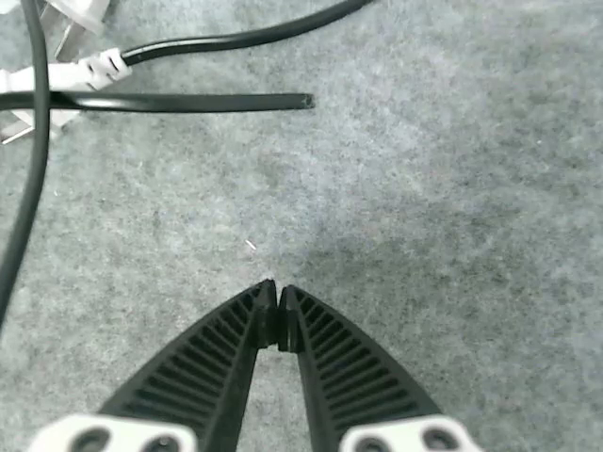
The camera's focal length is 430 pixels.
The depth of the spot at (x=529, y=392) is 134 mm.
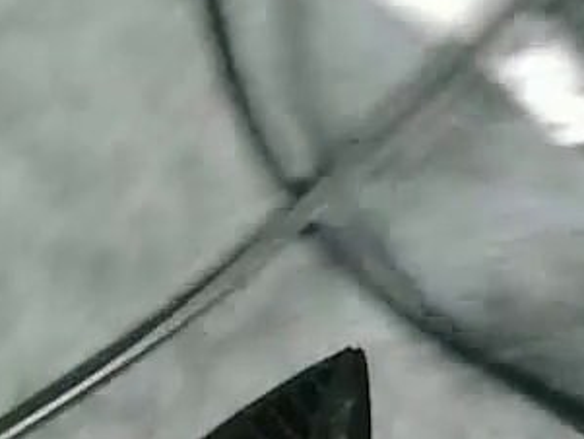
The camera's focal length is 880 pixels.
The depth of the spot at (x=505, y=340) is 154 mm.
